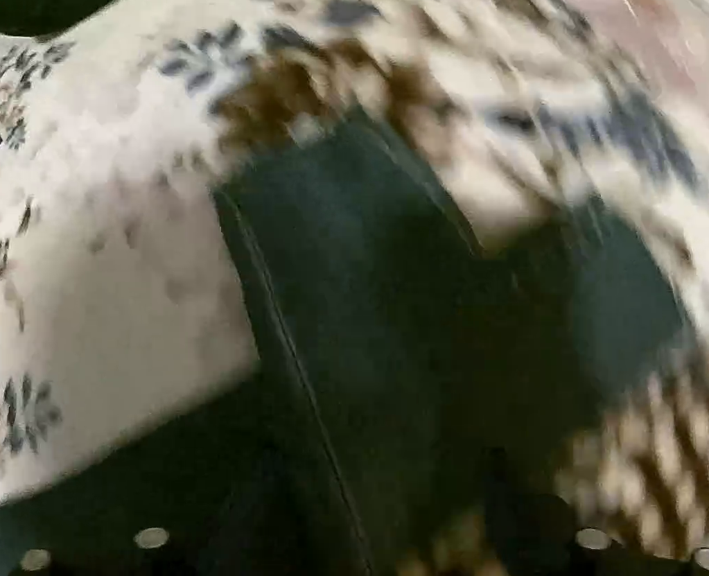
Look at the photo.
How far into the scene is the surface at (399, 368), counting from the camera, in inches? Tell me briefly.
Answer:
The surface at (399, 368) appears at a camera distance of 4.4 in.
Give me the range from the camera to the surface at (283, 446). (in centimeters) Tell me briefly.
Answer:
Along the camera's viewing axis, the surface at (283, 446) is 10.6 cm out.
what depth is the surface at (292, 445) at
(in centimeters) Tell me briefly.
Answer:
The surface at (292, 445) has a depth from the camera of 10.6 cm.
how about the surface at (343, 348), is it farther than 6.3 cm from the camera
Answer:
yes
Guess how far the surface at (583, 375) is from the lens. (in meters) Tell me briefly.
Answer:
The distance from the camera to the surface at (583, 375) is 0.101 m.
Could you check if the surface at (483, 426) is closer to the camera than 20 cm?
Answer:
yes
